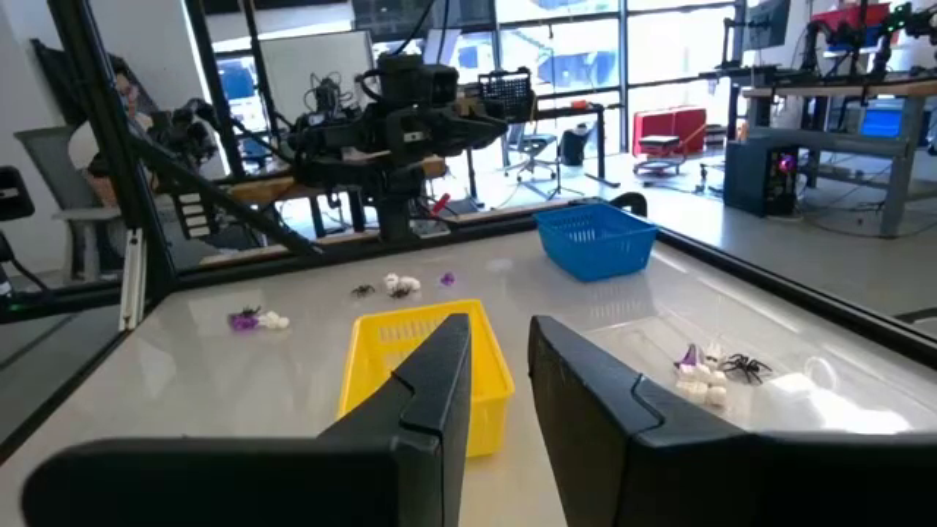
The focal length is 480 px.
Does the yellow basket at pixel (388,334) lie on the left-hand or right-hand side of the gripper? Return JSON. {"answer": "left"}
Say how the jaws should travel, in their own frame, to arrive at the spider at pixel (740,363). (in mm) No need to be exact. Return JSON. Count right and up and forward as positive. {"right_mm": 209, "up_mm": -156, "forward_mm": 233}
